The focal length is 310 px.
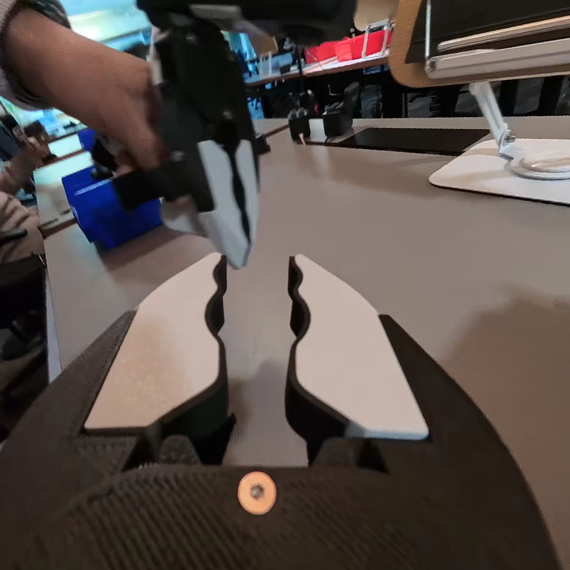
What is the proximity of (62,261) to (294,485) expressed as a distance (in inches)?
23.61

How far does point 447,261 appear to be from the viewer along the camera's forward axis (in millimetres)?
308

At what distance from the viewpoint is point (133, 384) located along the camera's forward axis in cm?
7.0

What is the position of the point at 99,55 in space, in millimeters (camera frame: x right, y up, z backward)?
(-117, 144, -183)

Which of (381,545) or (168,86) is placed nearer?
(381,545)

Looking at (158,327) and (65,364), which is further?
(65,364)

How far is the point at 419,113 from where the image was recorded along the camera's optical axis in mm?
2463

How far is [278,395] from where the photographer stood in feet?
0.759

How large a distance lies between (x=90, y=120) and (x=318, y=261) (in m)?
0.242

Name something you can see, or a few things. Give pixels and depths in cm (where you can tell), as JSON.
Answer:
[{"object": "blue bin", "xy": [111, 208]}, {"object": "grey table", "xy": [412, 265], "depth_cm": 31.4}]

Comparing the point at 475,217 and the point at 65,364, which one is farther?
the point at 475,217

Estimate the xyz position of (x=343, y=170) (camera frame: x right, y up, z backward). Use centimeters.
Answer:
(9.7, 19.9, -54.7)

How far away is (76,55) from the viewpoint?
0.180 metres

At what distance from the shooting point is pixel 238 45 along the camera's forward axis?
4.208 meters

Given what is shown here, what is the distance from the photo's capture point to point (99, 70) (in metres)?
0.182

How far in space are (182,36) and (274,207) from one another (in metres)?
0.329

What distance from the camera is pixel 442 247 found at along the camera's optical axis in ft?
1.067

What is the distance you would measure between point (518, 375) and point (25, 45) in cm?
36.7
